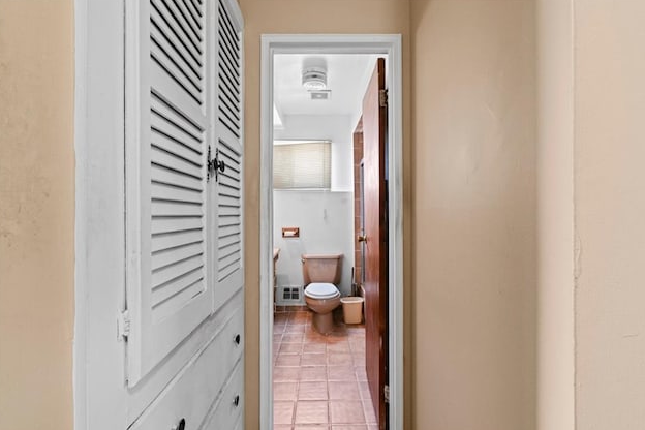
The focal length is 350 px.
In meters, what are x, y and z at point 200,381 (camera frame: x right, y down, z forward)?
(-0.36, 0.49, 1.04)

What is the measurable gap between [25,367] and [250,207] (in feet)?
4.00

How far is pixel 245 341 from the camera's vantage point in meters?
1.68

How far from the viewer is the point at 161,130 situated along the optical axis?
2.56 feet

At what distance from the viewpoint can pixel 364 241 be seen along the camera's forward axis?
8.48 feet

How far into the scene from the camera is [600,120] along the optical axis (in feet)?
1.82

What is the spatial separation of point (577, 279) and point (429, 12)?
1163 millimetres

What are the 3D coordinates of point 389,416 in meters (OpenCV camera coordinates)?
(0.33, 0.99, 1.74)

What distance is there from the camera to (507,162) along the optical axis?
80 cm

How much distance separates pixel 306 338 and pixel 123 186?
3141 mm

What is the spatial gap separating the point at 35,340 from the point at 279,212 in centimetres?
396

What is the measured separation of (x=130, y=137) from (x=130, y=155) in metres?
0.03

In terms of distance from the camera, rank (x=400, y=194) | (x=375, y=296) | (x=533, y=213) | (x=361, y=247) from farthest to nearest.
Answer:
(x=361, y=247), (x=375, y=296), (x=400, y=194), (x=533, y=213)

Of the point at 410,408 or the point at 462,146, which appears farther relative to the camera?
the point at 410,408

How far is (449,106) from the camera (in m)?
1.15

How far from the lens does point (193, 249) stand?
3.23 ft

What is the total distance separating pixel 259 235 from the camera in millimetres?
1684

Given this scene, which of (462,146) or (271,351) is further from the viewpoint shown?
(271,351)

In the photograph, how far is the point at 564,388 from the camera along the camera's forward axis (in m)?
0.58

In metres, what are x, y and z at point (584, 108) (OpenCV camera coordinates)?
(0.41, -0.17, 0.55)

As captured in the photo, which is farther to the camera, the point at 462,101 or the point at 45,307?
the point at 462,101

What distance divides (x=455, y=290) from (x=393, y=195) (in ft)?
2.17

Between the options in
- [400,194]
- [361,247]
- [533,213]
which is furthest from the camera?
[361,247]
